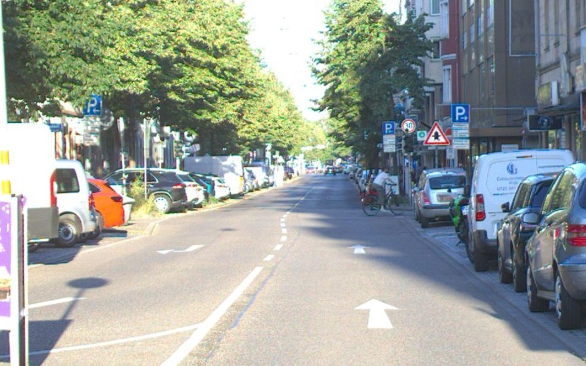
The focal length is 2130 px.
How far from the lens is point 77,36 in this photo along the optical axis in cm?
5101

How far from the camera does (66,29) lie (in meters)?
51.4

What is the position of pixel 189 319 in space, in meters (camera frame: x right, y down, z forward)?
(-1.09, 1.42, 22.46)

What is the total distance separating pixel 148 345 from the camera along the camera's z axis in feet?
61.8

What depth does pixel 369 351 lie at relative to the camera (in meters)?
18.5

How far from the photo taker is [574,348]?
62.0 ft

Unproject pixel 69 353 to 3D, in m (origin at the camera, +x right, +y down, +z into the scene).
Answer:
(-1.87, 1.43, 17.95)

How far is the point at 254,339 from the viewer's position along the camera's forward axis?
1970 cm

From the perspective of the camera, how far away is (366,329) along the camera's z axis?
20881mm

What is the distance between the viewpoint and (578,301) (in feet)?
65.9

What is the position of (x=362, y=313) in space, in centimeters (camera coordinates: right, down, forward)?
(76, 144, 2360)

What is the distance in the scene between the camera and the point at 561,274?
70.5 ft
